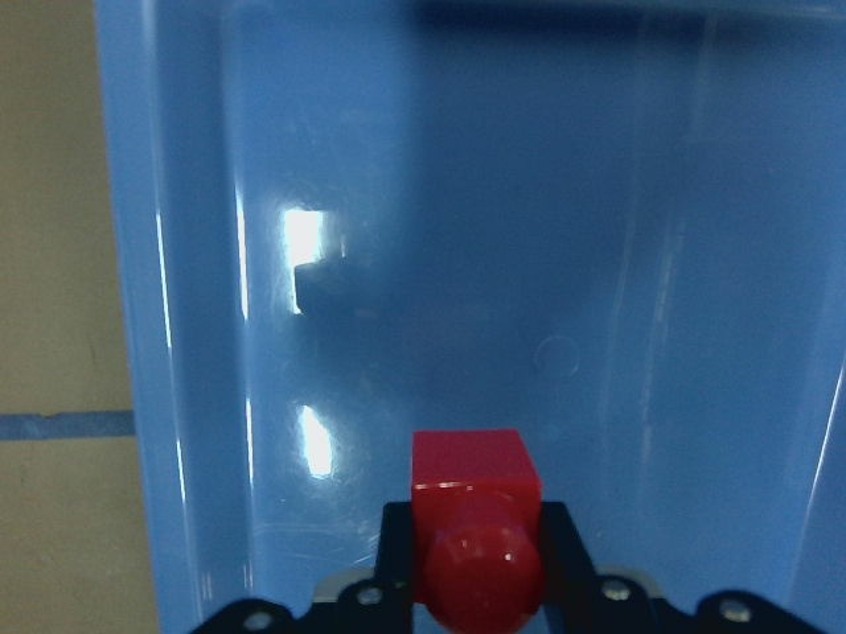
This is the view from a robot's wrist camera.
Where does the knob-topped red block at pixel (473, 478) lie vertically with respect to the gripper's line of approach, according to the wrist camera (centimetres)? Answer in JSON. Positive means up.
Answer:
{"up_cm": 2.0}
